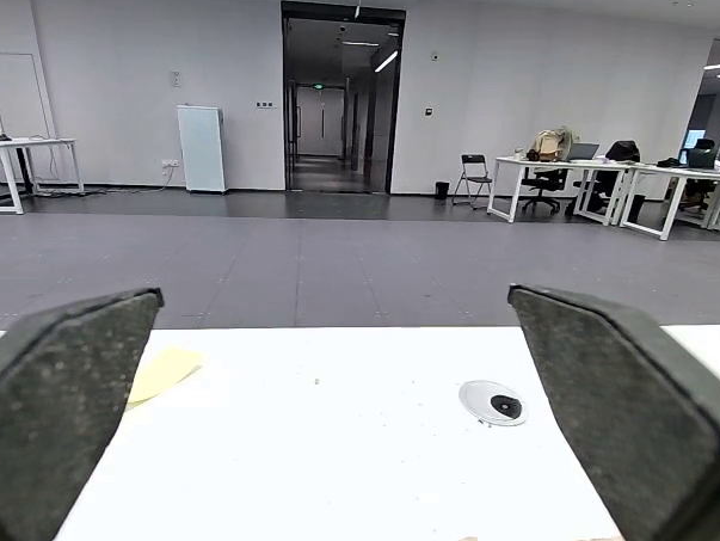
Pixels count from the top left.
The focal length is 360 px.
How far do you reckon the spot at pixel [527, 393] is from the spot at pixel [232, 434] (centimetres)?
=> roughly 26.9 cm
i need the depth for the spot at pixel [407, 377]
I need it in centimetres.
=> roughly 35.5 cm
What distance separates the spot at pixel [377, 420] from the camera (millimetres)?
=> roughly 299 mm
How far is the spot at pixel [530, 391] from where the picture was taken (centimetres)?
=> roughly 34.8 cm
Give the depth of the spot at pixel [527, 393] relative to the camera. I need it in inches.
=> roughly 13.5 in
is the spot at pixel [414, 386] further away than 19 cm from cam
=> yes
